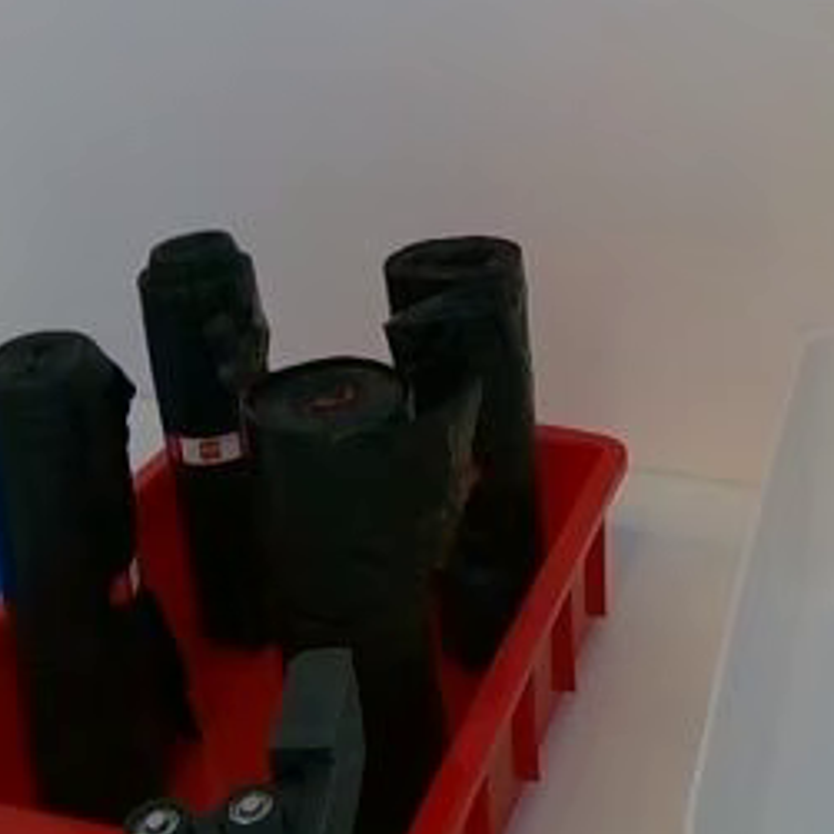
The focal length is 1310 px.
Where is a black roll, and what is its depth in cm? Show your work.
Position in the image: (104, 682)
Opposite edges: (5, 589), (133, 568)
Size in pixels = sqrt((133 - 5)**2 + (589 - 568)**2) = 130 px
Physical size ~ 3.6 cm
Depth = focal length * physical size / size in pixels = 1310 * 3.6 / 130 = 36.3 cm
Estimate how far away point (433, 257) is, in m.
0.445
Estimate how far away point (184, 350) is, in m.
0.452
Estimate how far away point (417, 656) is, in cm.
37.4
